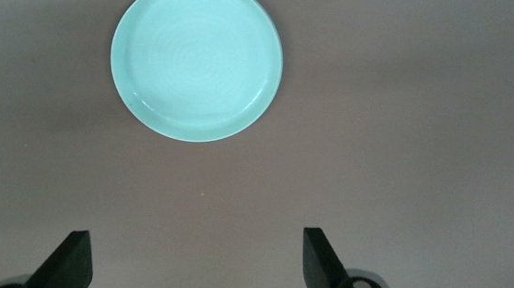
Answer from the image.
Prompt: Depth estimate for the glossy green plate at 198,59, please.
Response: 40.2 centimeters

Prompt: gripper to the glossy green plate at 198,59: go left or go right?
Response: left

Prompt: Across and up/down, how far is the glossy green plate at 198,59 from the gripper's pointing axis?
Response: left by 1.7 centimeters, up by 8.6 centimeters

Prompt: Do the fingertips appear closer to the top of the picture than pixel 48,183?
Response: no

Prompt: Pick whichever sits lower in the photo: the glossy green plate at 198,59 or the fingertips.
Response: the fingertips

